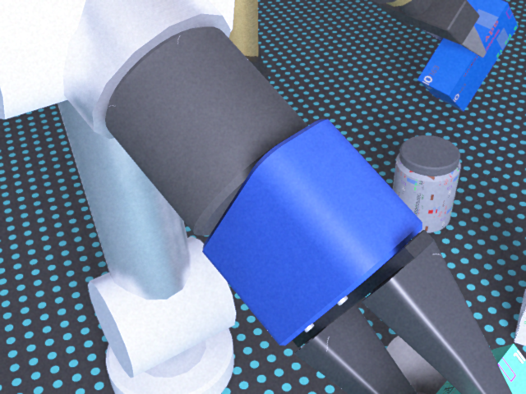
Q1. How far from the camera would you say the jar at <428, 179> is (mm)?
A1. 868 millimetres

Q2. What is the depth value of the box at <463, 65> (mm)?
A2. 1045 millimetres

Q3. Estimate the camera's range to point <76, 11>. In mm, please.
A3. 283 millimetres

Q4. Find the depth of point <311, 184>. In mm, please.
A4. 257 millimetres

Q5. What distance is there between the jar at <428, 179> and the box at <463, 65> (mm)?
A5. 278 millimetres

Q6. Distance of point <121, 144> from the lens (mm)?
A6. 306 millimetres

Q7. Give me the depth of point <426, 162>. In mm, please.
A7. 868 millimetres

Q8. Could you check if point <151, 327> is closer to the camera than 800 millimetres? Write 1 for yes and 0 for no.
A8. 1

